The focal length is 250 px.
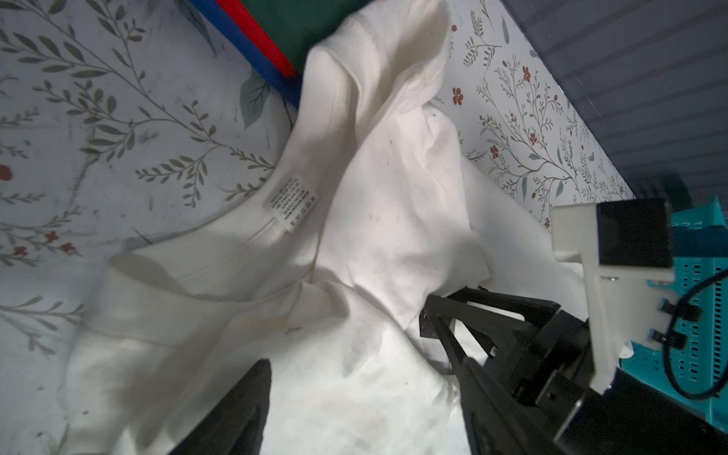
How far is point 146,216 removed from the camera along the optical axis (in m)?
0.128

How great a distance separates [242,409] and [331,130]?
13.2cm

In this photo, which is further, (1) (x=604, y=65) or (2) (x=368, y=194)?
(1) (x=604, y=65)

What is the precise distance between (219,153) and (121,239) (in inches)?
2.38

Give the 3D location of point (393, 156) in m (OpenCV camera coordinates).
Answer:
(0.021, -0.048, 0.183)

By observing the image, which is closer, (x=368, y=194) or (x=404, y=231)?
(x=368, y=194)

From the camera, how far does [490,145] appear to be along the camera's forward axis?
280 mm

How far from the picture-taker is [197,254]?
0.138 metres

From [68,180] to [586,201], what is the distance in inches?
22.73

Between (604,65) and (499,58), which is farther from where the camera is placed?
(604,65)

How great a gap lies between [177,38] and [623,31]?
49.0 cm

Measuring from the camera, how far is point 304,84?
0.128 m

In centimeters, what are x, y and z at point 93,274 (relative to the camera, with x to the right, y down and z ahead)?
(-12.5, 2.0, 11.7)

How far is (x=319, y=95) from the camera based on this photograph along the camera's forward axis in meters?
0.134

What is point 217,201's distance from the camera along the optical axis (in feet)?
0.473

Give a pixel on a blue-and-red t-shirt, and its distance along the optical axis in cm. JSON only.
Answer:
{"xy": [256, 35], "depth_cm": 13.0}

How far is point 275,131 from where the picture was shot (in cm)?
16.1

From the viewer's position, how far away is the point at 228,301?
0.471 ft
